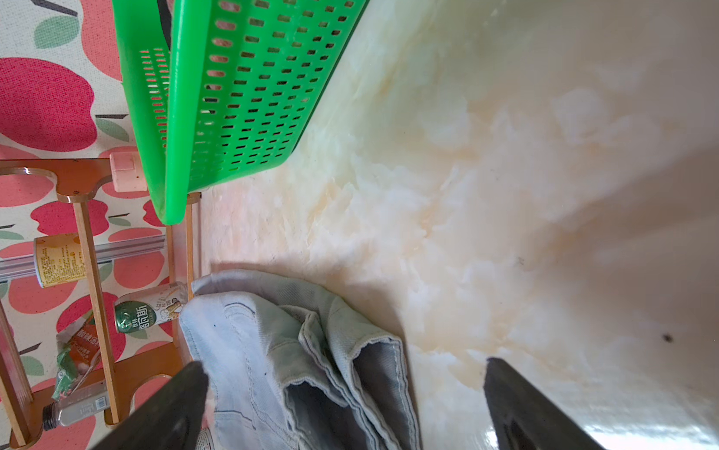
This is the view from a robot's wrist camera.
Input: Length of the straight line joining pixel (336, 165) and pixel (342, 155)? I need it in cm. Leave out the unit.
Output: 1.0
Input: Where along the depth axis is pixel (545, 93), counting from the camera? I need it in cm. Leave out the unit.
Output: 11.0
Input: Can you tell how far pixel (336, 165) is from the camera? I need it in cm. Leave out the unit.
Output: 20.1
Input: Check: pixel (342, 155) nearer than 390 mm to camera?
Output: yes
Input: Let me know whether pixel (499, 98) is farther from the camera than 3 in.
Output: yes
